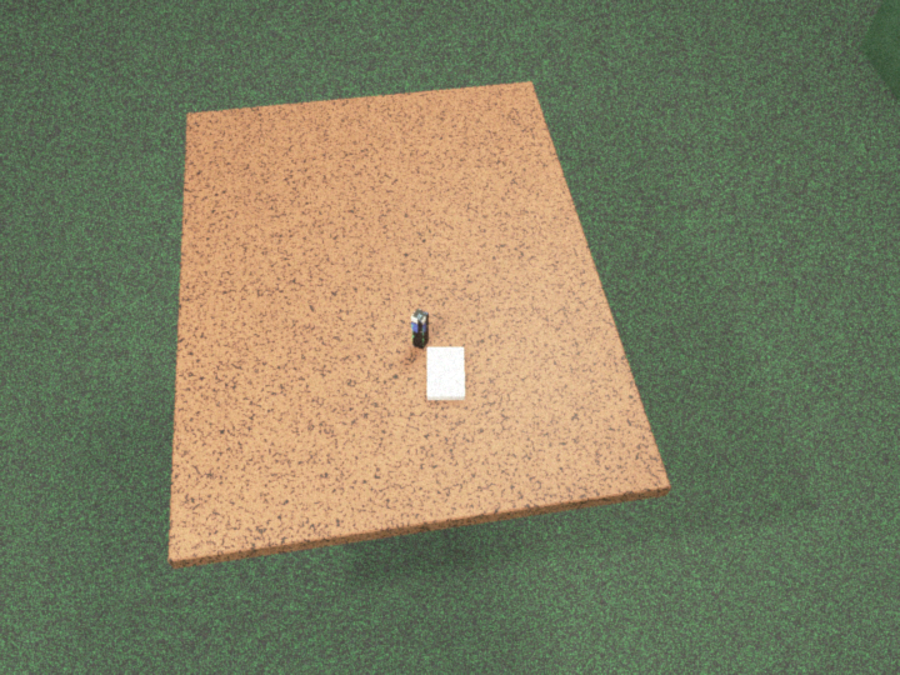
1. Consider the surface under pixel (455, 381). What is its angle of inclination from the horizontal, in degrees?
0
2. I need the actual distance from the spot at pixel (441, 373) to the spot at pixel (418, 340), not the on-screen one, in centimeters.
6
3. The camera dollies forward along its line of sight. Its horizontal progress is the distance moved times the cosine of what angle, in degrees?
55
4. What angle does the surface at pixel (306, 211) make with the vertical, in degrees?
90
